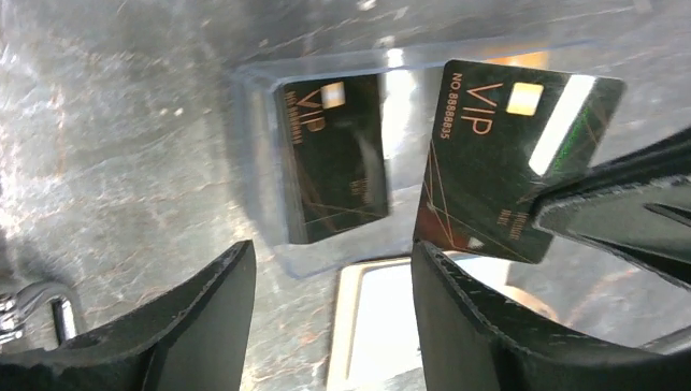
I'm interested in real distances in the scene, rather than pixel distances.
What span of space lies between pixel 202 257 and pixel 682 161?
225mm

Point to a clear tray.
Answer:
(256, 165)

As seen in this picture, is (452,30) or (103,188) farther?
(452,30)

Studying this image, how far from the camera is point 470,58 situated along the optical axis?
0.303m

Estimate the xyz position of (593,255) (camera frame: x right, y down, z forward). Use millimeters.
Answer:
(240, 58, 452)

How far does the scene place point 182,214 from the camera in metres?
0.249

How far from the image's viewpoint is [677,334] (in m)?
0.615

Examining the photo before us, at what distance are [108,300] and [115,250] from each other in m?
0.029

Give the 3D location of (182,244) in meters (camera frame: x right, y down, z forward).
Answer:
(-0.090, 0.027, 0.254)

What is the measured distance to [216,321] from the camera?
97 millimetres

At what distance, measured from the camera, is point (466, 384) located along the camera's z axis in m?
0.086

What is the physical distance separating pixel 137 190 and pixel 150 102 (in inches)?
1.78

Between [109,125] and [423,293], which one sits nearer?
[423,293]

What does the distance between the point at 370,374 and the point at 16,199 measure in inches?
10.40

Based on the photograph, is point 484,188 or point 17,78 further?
point 17,78

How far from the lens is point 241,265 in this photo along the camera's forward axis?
12.1cm

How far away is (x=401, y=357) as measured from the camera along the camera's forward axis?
0.367 metres

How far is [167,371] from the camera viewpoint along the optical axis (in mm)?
69
